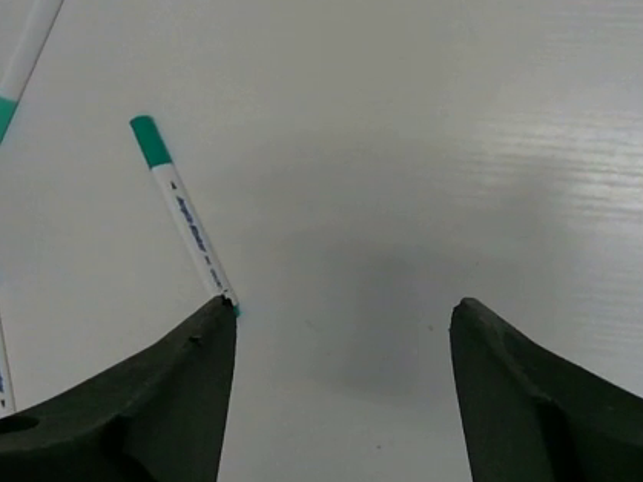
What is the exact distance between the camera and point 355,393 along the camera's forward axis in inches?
12.27

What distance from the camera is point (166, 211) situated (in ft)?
1.116

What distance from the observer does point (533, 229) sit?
0.906 ft

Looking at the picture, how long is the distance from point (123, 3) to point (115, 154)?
84mm

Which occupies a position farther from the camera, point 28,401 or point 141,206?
point 28,401

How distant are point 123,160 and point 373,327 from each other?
170 millimetres

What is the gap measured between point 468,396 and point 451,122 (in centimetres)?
18.4

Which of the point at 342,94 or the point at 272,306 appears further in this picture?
the point at 272,306

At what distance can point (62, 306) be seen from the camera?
1.210 ft

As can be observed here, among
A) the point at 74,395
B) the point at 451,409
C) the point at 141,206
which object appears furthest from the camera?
the point at 141,206

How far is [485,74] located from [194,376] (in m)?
0.222

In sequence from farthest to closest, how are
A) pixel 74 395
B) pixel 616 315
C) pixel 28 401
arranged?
pixel 28 401, pixel 616 315, pixel 74 395

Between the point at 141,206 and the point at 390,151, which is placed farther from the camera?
the point at 141,206

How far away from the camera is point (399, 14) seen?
0.289 meters

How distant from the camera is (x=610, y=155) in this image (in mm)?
262

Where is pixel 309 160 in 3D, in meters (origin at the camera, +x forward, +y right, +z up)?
(0.310, -0.006, 0.041)

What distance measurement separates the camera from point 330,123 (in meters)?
0.305

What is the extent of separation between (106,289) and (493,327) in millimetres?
286

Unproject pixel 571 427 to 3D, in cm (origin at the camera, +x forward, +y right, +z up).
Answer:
(7.0, 3.0, -2.2)

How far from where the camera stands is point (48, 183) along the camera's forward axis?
1.199 feet

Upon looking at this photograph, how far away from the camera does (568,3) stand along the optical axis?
10.35 inches

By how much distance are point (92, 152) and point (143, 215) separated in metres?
0.049

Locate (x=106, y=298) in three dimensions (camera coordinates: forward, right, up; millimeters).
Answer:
(358, -124, -33)
